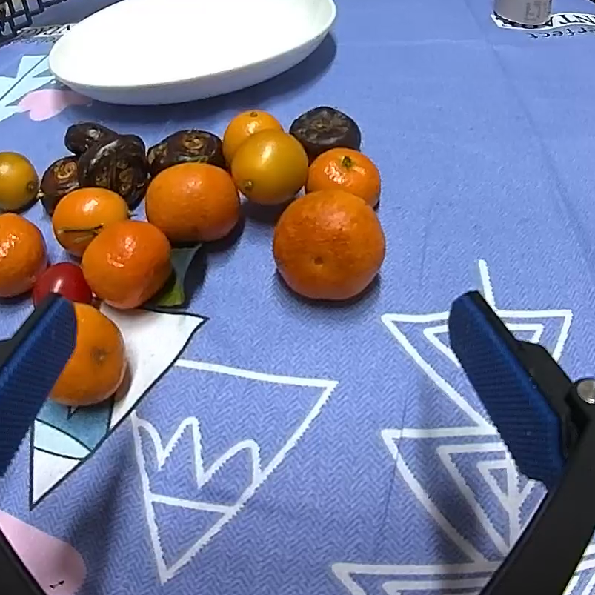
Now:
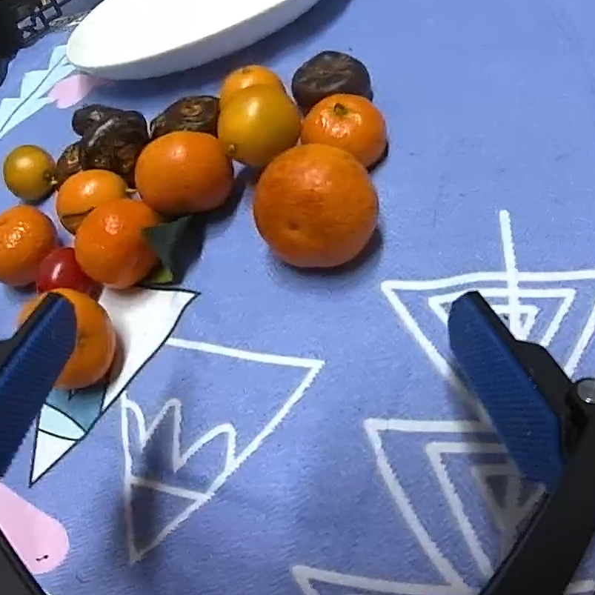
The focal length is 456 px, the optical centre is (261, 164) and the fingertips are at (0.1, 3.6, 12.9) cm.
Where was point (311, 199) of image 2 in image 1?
[339, 237]
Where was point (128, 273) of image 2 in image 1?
[138, 294]
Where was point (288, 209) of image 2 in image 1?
[316, 245]
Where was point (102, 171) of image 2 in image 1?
[105, 190]
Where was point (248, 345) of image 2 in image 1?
[262, 368]
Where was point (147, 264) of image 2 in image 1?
[156, 287]
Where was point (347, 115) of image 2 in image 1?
[352, 167]
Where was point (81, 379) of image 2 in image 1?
[87, 397]
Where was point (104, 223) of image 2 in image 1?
[124, 242]
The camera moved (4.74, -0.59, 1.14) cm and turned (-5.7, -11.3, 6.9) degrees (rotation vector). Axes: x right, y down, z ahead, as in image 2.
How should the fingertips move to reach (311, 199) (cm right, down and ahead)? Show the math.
Match in image 1: (339, 237)
Lens distortion: small
With the camera's turn undone = (339, 237) rotated by (5.7, 11.3, -6.9) degrees = (441, 178)
Shift in x = 441 − 311 = 130 px
Pixels from centre = 441 − 261 = 180 px
Depth = (focal length × move right − pixels from centre × move ahead) ÷ shift = (456 × 4.74 − 180 × 1.14) ÷ 130 = (2161.44 − 205.2) ÷ 130 = 1956.24 ÷ 130 = 15.0 cm
Right of the camera = (x − centre x) × depth ÷ focal length = (311 − 261) × 15.0 ÷ 456 = 1.6 cm
Down from the camera = (y − centre y) × depth ÷ focal length = (199 − 164) × 15.0 ÷ 456 = 1.2 cm
Offset = (right, down, depth) − fingertips = (1.6, 1.2, 15.0) − (0.1, 3.6, 12.9) = (1.5, -2.4, 2.1) cm
Is that point where the fingertips would close? no
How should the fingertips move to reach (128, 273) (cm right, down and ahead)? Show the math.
Match in image 1: (138, 294)
Lens distortion: small
With the camera's turn undone = (138, 294) rotated by (5.7, 11.3, -6.9) degrees = (245, 251)
Shift in x = 245 − 128 = 117 px
Pixels from centre = 245 − 261 = -16 px
Depth = (focal length × move right − pixels from centre × move ahead) ÷ shift = (456 × 4.74 − (-16) × 1.14) ÷ 117 = (2161.44 − (-18.24)) ÷ 117 = 2179.68 ÷ 117 = 18.6 cm
Right of the camera ≈ -5.7 cm
Down from the camera ≈ 4.7 cm
Offset = (right, down, depth) − fingertips = (-5.7, 4.7, 18.6) − (0.1, 3.6, 12.9) = (-5.8, 1.1, 5.7) cm
Is that point where the fingertips would close? no
